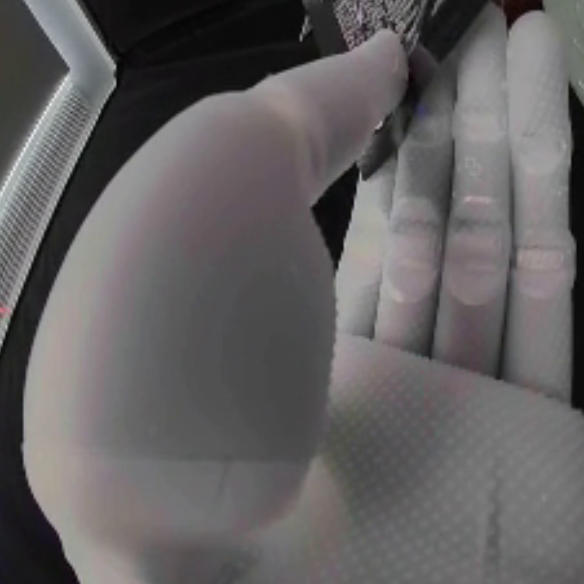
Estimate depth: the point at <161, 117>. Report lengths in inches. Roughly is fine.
51 in or so.
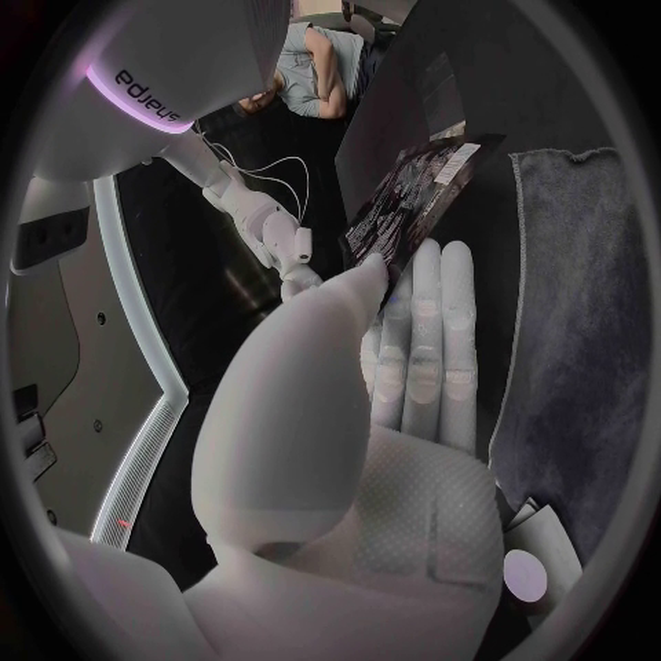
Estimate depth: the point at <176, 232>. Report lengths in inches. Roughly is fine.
44 in or so.
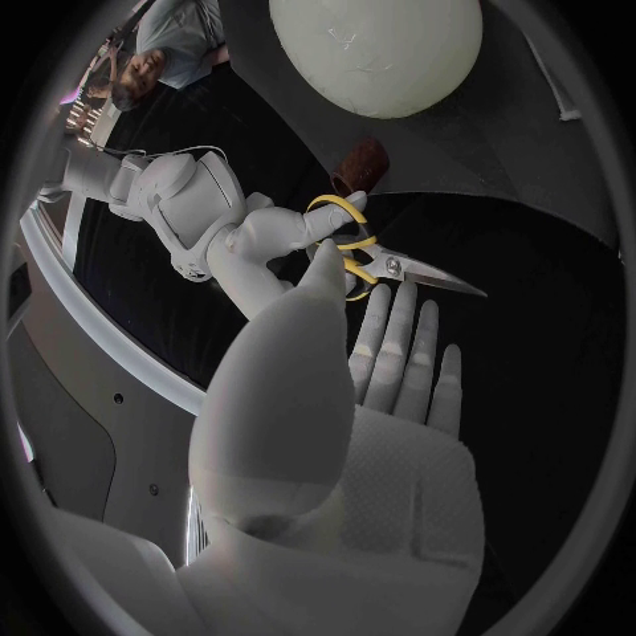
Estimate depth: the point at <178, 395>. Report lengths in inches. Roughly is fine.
49 in or so.
